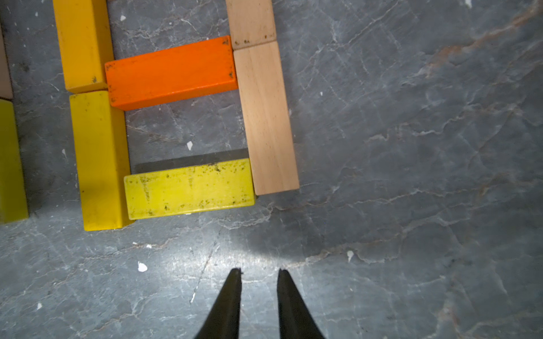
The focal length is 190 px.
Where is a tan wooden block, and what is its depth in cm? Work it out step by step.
Pixel: (259, 69)
Edge pixels: (244, 121), (288, 114)
Size in the image = √((288 − 244)² + (121 − 114)²) = 45 px
Actual size ≈ 2.9 cm
Distance from the camera = focal length × actual size / size in the image = 190 × 2.9 / 45 = 12.2 cm
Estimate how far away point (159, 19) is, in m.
0.14
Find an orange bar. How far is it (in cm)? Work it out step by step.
Pixel: (189, 71)
Edge pixels: (108, 87), (234, 62)
Size in the image = √((234 − 108)² + (87 − 62)²) = 128 px
Actual size ≈ 9.0 cm
Distance from the camera = focal length × actual size / size in the image = 190 × 9.0 / 128 = 13.4 cm
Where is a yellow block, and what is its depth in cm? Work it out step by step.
Pixel: (208, 187)
Edge pixels: (126, 198), (252, 181)
Size in the image = √((252 − 126)² + (198 − 181)²) = 127 px
Actual size ≈ 9.0 cm
Distance from the camera = focal length × actual size / size in the image = 190 × 9.0 / 127 = 13.5 cm
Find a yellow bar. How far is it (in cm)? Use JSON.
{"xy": [85, 45], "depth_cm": 13.2}
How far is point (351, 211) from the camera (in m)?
0.14
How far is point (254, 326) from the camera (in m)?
0.14
